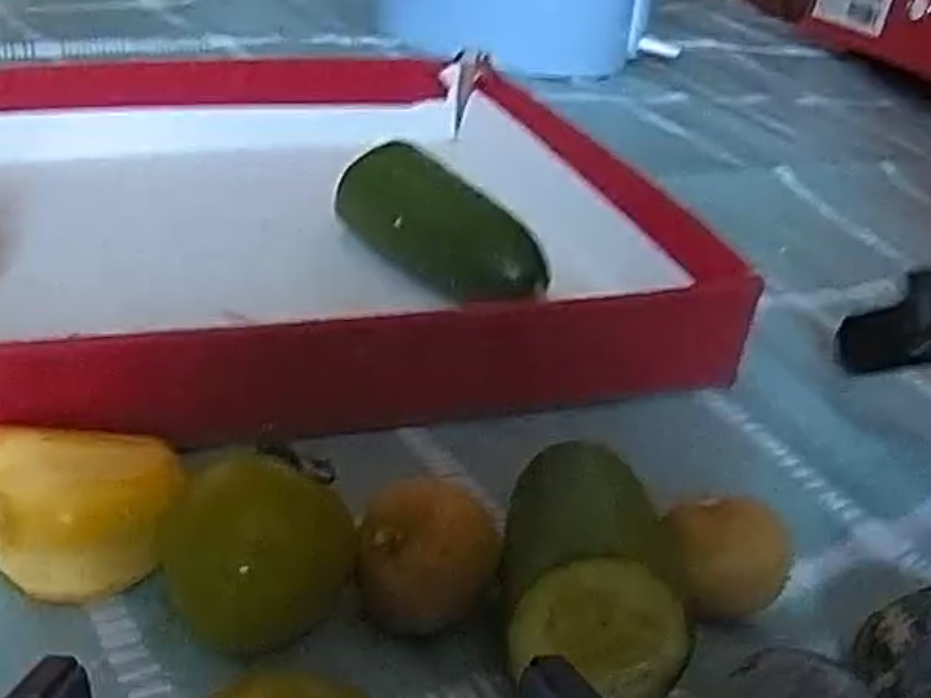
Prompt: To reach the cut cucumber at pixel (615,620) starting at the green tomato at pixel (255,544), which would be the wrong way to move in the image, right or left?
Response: left

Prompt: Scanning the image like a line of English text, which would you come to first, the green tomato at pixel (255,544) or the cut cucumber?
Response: the green tomato

